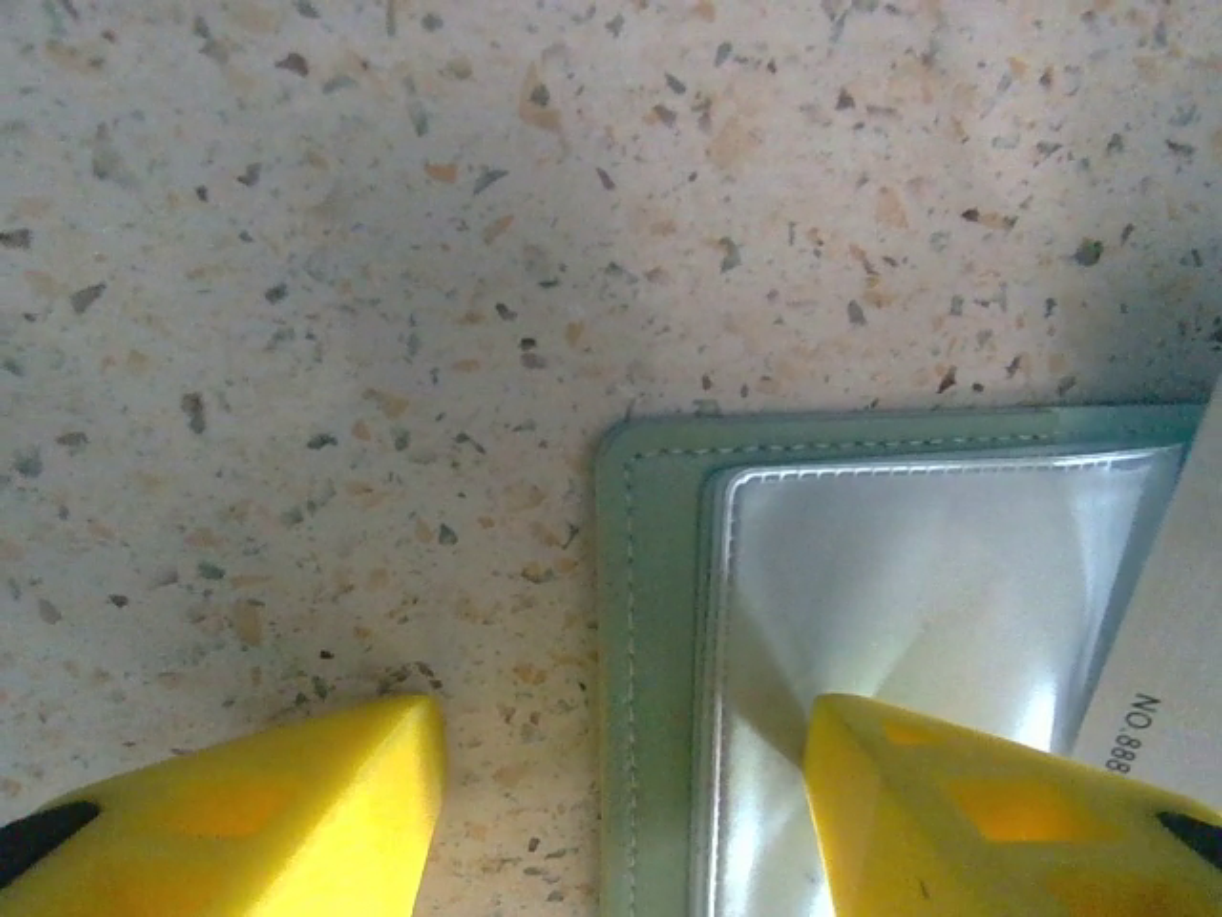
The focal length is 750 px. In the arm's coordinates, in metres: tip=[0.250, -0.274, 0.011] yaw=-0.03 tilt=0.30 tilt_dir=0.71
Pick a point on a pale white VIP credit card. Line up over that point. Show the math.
Pale white VIP credit card: at (1152, 726)
Going straight down, the gripper lands at: (616, 717)
Offset right in the image ≈ 0.073 m
Offset up in the image ≈ -0.005 m
Image right, in the arm's axes = (cos(yaw), sin(yaw)) = (cos(-0.03), sin(-0.03)) = (1.000, -0.030)
Image up, in the arm's axes = (-sin(yaw), cos(yaw)) = (0.030, 1.000)
Move = offset right × image right + offset up × image up = 0.073 × (1.000, -0.030) + (-0.005) × (0.030, 1.000) = (0.073, -0.007) m
New position = tip + move = (0.250, -0.274) + (0.073, -0.007) = (0.323, -0.281) m
Distance to move = √(0.073² + (-0.007)²) = 0.073 m
Already lined up (within 0.02 m)? 0.073 ≥ 0.02, so no
